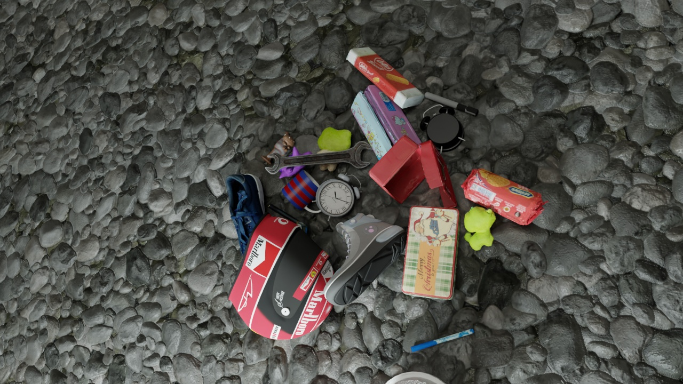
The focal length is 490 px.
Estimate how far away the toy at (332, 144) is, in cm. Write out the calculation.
Edge pixels: (331, 127), (331, 171)
True size ≈ 11.6 cm
Size in the image = 171 − 127 = 44 px
Depth = focal length × true size ÷ size in the image = 490 × 11.6 ÷ 44 = 129.2 cm
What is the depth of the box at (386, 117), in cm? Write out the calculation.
Edge pixels: (357, 93), (420, 143)
True size ≈ 20.2 cm
Size in the image = √((420 − 357)² + (143 − 93)²) = 80 px
Depth = focal length × true size ÷ size in the image = 490 × 20.2 ÷ 80 = 123.7 cm
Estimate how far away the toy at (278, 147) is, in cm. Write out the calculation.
Edge pixels: (292, 138), (266, 164)
True size ≈ 9.9 cm
Size in the image = √((292 − 266)² + (164 − 138)²) = 37 px
Depth = focal length × true size ÷ size in the image = 490 × 9.9 ÷ 37 = 131.1 cm
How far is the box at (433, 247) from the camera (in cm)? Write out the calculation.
Edge pixels: (435, 207), (427, 298)
True size ≈ 20.6 cm
Size in the image = √((435 − 427)² + (298 − 207)²) = 91 px
Depth = focal length × true size ÷ size in the image = 490 × 20.6 ÷ 91 = 110.9 cm
